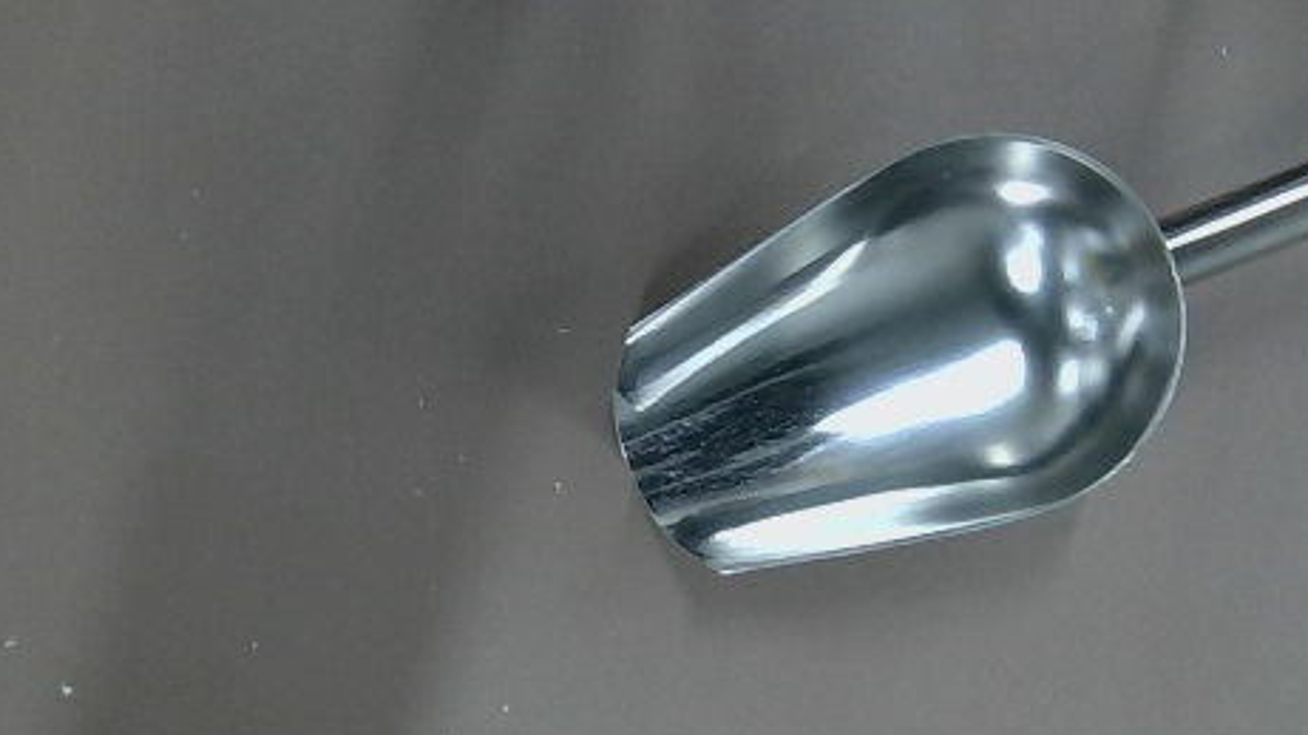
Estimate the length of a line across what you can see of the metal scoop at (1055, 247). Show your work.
Physical size ≈ 8.3 cm
Endpoints: (996, 137), (1152, 426)
Size in pixels = √((1152 − 996)² + (426 − 137)²) = 328 px
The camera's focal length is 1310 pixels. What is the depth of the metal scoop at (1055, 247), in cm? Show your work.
Distance from the camera = focal length × physical size ÷ size in pixels = 1310 × 8.3 ÷ 328 = 33.1 cm
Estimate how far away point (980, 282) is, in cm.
34.4
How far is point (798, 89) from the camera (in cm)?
36.3
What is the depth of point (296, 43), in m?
0.356
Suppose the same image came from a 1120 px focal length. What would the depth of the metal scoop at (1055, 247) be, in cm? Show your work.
Distance from the camera = focal length × physical size ÷ size in pixels = 1120 × 8.3 ÷ 328 = 28.3 cm
